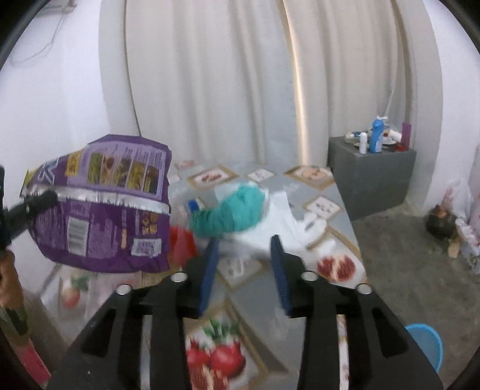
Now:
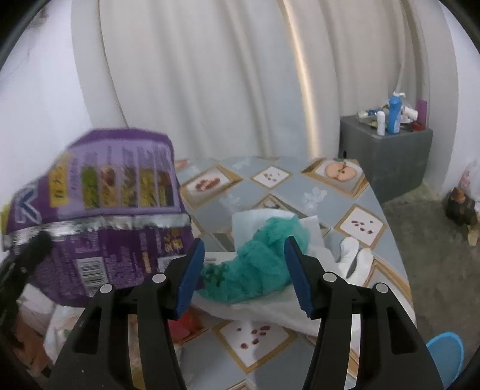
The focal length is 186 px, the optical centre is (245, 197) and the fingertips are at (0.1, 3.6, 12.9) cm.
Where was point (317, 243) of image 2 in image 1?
[283, 208]
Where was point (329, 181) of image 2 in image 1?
[304, 180]
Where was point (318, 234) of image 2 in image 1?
[285, 204]
